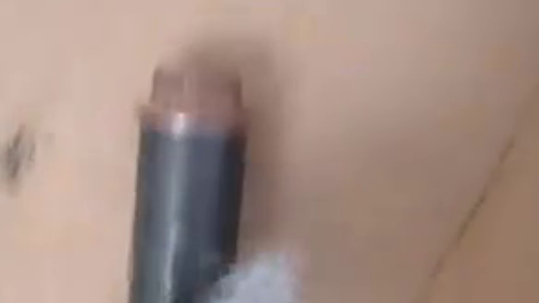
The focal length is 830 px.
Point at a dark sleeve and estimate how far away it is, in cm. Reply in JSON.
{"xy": [187, 217], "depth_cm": 14.7}
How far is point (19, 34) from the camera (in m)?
0.150
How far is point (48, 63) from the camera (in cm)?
15.0
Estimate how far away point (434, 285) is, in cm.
15.8
